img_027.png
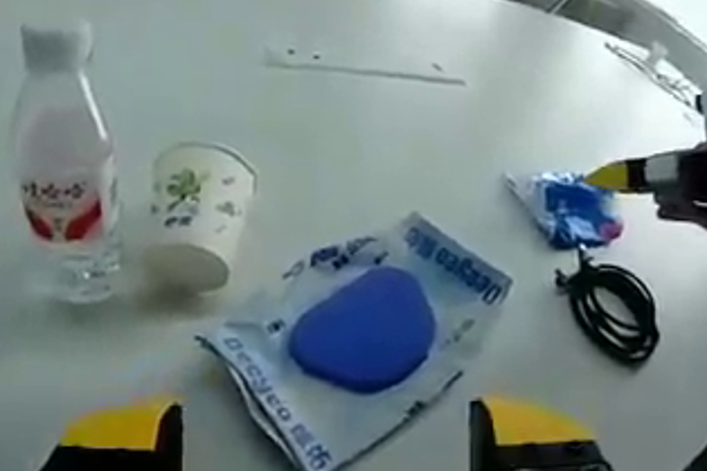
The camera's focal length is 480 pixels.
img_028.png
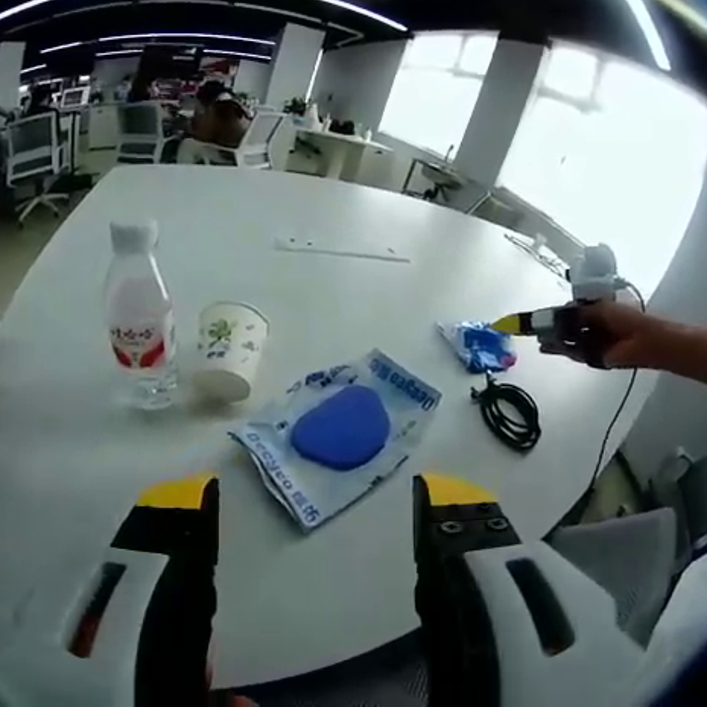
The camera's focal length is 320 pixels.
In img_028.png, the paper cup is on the left.
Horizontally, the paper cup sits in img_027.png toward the left.
